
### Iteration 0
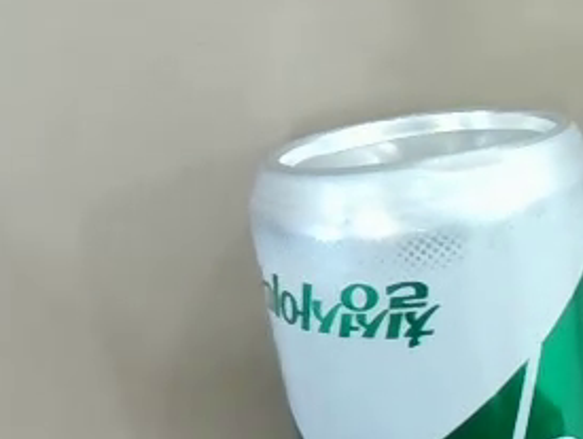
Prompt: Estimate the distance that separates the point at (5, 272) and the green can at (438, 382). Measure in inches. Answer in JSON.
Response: {"answer_in": 3.7}

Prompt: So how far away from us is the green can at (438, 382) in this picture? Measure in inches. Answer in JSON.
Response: {"answer_in": 3.7}

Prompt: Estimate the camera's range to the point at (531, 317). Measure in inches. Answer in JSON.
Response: {"answer_in": 3.7}

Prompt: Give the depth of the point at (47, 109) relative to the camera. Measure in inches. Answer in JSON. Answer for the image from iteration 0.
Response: {"answer_in": 5.4}


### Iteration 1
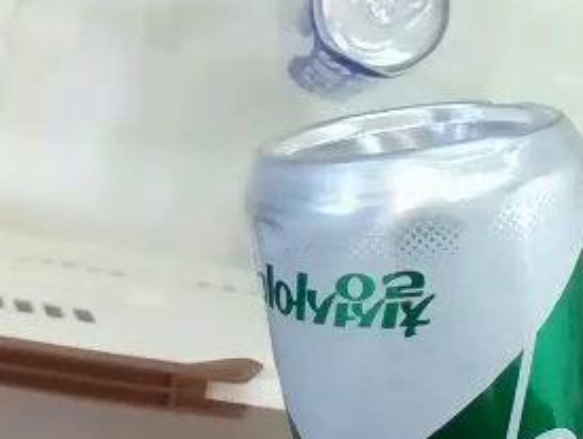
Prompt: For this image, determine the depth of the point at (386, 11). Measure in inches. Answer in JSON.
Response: {"answer_in": 10.9}


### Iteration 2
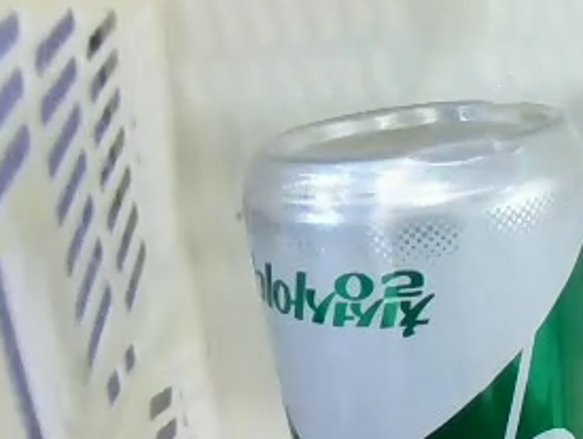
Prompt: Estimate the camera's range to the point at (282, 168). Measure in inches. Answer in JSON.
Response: {"answer_in": 3.8}

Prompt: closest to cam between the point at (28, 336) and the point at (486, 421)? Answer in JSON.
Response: {"answer": "point at (486, 421)"}

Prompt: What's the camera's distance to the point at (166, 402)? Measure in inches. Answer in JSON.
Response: {"answer_in": 9.7}

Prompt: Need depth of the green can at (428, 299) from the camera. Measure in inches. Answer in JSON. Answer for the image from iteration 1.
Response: {"answer_in": 3.6}

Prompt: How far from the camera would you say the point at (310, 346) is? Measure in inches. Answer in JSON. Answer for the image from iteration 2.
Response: {"answer_in": 3.9}

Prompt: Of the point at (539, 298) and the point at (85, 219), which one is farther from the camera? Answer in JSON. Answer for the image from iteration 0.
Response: {"answer": "point at (85, 219)"}

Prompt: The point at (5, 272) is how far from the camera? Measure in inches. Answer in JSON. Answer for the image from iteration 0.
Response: {"answer_in": 5.8}

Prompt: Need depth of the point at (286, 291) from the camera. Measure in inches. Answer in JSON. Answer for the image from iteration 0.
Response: {"answer_in": 4.0}

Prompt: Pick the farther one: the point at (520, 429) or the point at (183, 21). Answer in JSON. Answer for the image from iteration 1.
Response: {"answer": "point at (183, 21)"}

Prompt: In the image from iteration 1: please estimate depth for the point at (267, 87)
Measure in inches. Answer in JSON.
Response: {"answer_in": 16.0}

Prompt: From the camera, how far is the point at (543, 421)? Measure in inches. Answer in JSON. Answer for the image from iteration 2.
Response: {"answer_in": 3.8}

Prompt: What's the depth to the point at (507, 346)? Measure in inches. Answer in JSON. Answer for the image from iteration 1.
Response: {"answer_in": 3.7}

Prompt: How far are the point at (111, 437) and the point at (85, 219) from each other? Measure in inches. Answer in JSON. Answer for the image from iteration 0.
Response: {"answer_in": 1.9}

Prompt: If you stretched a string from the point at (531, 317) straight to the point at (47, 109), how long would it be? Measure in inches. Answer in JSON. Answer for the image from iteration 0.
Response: {"answer_in": 3.7}

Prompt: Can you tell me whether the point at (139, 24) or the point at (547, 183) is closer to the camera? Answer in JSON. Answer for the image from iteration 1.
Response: {"answer": "point at (547, 183)"}

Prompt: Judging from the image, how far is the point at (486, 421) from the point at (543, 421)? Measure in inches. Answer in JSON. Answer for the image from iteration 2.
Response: {"answer_in": 0.4}

